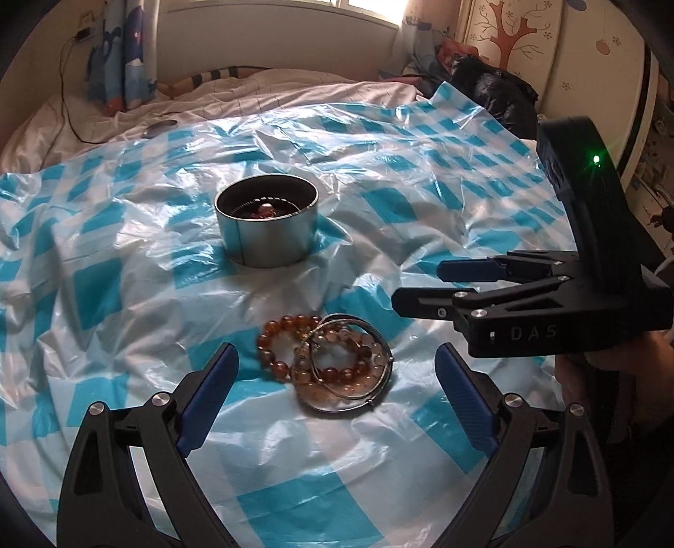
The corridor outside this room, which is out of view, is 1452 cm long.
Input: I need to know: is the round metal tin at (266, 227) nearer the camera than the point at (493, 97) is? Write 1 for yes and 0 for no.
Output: 1
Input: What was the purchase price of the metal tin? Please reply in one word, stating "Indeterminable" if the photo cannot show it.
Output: Indeterminable
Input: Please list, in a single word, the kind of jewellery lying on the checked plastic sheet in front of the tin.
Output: Bracelets
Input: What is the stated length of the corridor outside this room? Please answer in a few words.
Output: It is 1452 cm.
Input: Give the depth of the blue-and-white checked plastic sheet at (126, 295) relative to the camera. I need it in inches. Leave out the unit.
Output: 6.5
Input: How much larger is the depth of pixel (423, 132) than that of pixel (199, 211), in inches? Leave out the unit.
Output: 14.8
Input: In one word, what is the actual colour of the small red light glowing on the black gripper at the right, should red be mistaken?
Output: Green
